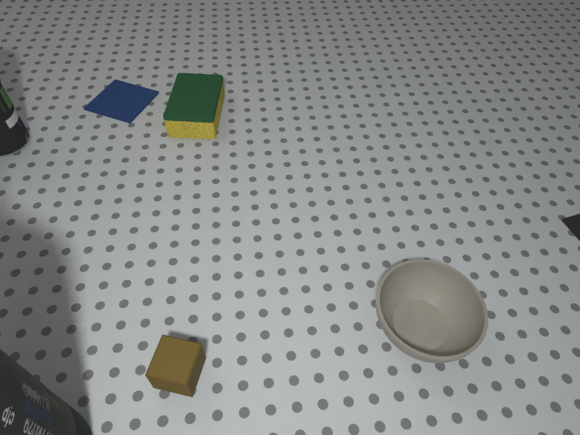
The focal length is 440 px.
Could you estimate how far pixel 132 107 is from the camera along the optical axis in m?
0.57

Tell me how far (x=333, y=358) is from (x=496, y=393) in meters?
0.14

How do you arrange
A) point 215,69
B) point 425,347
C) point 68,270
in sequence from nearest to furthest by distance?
point 425,347
point 68,270
point 215,69

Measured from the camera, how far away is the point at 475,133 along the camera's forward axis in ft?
1.87

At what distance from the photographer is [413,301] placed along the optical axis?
1.342 feet

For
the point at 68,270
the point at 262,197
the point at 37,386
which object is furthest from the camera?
the point at 262,197

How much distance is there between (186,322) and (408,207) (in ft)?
0.86

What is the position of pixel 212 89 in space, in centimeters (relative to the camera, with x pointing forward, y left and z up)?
(55.3, 9.7, 16.1)

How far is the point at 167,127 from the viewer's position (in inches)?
20.81

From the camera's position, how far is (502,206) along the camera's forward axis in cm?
49.2

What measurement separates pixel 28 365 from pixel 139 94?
36.5 cm

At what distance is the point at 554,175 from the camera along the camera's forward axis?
0.53 meters

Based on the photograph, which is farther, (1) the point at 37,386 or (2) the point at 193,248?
(2) the point at 193,248

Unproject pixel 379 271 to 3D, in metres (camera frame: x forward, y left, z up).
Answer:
(0.433, -0.088, -0.053)

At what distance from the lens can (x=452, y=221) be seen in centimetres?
47.6

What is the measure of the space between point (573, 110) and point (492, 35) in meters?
0.20

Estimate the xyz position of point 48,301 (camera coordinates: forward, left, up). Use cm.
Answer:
(40.0, 22.0, -7.7)

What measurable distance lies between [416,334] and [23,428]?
0.30m

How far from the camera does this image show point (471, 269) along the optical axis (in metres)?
0.44

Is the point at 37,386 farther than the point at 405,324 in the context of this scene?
No

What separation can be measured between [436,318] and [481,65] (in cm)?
44.9

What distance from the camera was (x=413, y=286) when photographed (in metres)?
0.41

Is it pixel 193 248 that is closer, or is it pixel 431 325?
pixel 431 325
